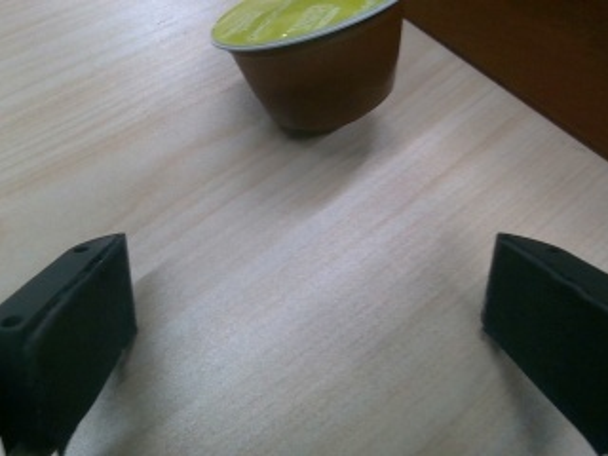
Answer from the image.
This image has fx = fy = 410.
Give the range difference of the spot at pixel x=297, y=152 relative to the spot at pixel x=331, y=422. Report lengths in cm. approximately 3.3 cm
In this picture, how far from the camera is the capsule at x=310, y=63? Report lengths in cm. approximately 9.4 cm
The spot at pixel x=217, y=149 and the spot at pixel x=46, y=263: which of them is farther from the lens? the spot at pixel x=217, y=149
Is the spot at pixel x=582, y=249 at less than 5.2 cm from the camera? (yes/no) no
